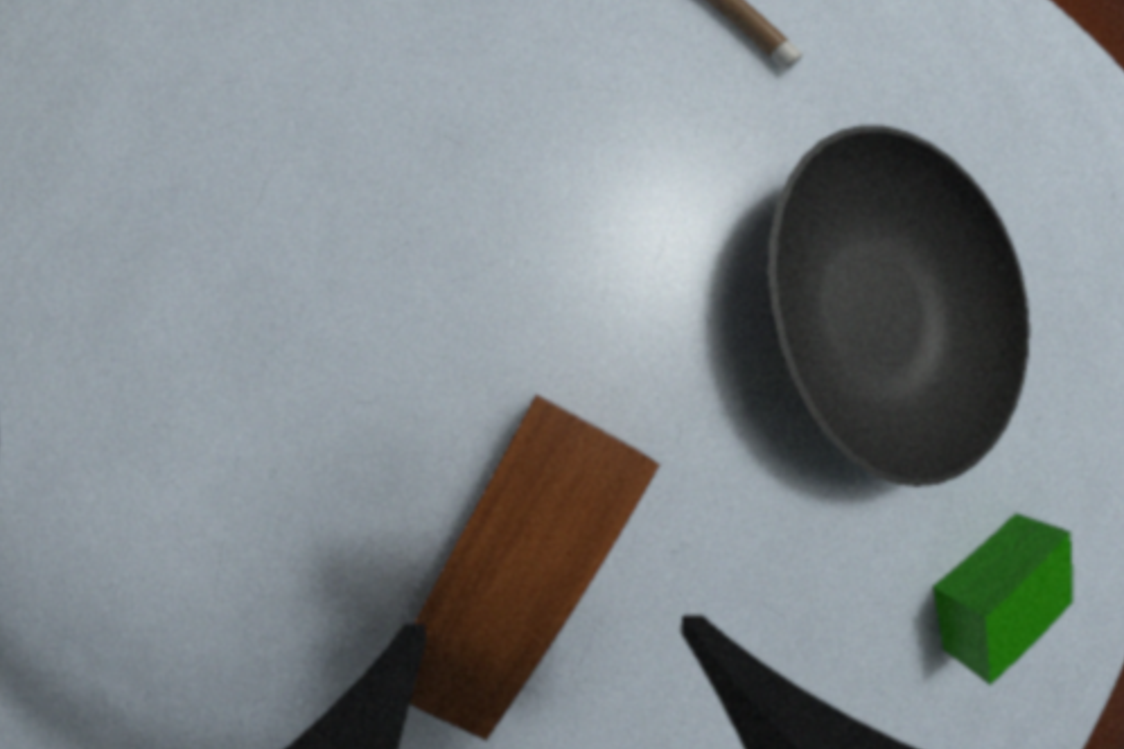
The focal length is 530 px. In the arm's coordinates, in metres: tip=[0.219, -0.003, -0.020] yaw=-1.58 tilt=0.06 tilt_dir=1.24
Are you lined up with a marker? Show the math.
Marker: at (730, 5)
Where the gripper would land: (551, 544)
Gap right in the picture ~ 0.093 m
Gap up in the picture ~ 0.246 m
Picture right, in the arm's axes = (cos(yaw), sin(yaw)) = (cos(-1.58), sin(-1.58)) = (-0.009, -1.000)
Picture up, in the arm's axes = (-sin(yaw), cos(yaw)) = (1.000, -0.009)
Move = gap right * picture right + gap up * picture up = 0.093 * (-0.009, -1.000) + 0.246 * (1.000, -0.009) = (0.245, -0.095) m
New position = tip + move = (0.219, -0.003) + (0.245, -0.095) = (0.464, -0.098) m
Length of the move = sqrt(0.245**2 + (-0.095)**2) = 0.263 m
Lined up (within 0.02 m)? 0.263 >= 0.02, so no
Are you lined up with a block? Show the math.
Block: at (524, 562)
Where the gripper would land: (551, 544)
Gap right in the picture ~ -0.010 m
Gap up in the picture ~ -0.007 m
Picture right, in the arm's axes = (cos(yaw), sin(yaw)) = (cos(-1.58), sin(-1.58)) = (-0.009, -1.000)
Picture up, in the arm's axes = (-sin(yaw), cos(yaw)) = (1.000, -0.009)
Move = gap right * picture right + gap up * picture up = -0.010 * (-0.009, -1.000) + (-0.007) * (1.000, -0.009) = (-0.007, 0.010) m
New position = tip + move = (0.219, -0.003) + (-0.007, 0.010) = (0.212, 0.007) m
Length of the move = sqrt((-0.007)**2 + 0.010**2) = 0.012 m
Lined up (within 0.02 m)? 0.012 < 0.02, so yes
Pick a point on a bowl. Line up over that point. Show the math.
Bowl: at (897, 305)
Where the gripper would land: (551, 544)
Gap right in the picture ~ 0.168 m
Gap up in the picture ~ 0.097 m
Picture right, in the arm's axes = (cos(yaw), sin(yaw)) = (cos(-1.58), sin(-1.58)) = (-0.009, -1.000)
Picture up, in the arm's axes = (-sin(yaw), cos(yaw)) = (1.000, -0.009)
Move = gap right * picture right + gap up * picture up = 0.168 * (-0.009, -1.000) + 0.097 * (1.000, -0.009) = (0.095, -0.169) m
New position = tip + move = (0.219, -0.003) + (0.095, -0.169) = (0.314, -0.172) m
Length of the move = sqrt(0.095**2 + (-0.169)**2) = 0.194 m
Already lined up (within 0.02 m)? 0.194 >= 0.02, so no
